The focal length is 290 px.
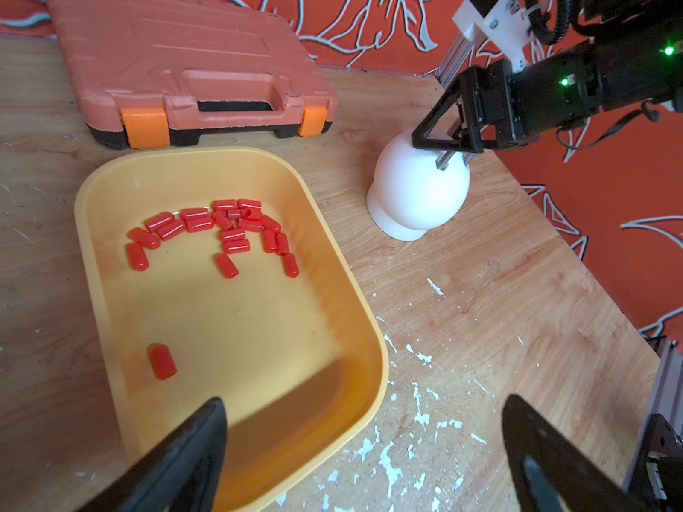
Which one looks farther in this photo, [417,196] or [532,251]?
[532,251]

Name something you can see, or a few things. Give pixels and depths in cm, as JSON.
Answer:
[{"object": "screw protection sleeves", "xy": [234, 235], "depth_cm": 29.3}, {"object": "yellow tray", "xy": [81, 204], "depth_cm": 20.5}]

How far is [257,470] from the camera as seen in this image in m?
0.217

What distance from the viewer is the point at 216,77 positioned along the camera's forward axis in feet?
1.056

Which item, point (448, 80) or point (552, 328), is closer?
point (552, 328)

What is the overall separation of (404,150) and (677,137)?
0.530 meters

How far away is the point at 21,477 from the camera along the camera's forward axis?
18.7 cm

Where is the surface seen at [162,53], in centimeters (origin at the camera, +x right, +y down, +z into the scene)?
(-18.5, -19.8, 30.7)

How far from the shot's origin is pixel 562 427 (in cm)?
33.5

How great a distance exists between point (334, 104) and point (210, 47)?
15.4cm

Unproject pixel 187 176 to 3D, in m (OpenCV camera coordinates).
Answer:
(-0.138, -0.068, 0.268)

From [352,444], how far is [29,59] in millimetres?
488

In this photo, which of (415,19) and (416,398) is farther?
(415,19)

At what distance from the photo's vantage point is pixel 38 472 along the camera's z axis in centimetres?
19.0

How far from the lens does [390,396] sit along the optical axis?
283mm

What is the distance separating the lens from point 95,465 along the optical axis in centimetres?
19.8

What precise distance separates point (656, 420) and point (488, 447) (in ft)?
1.077

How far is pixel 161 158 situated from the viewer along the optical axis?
24.4cm
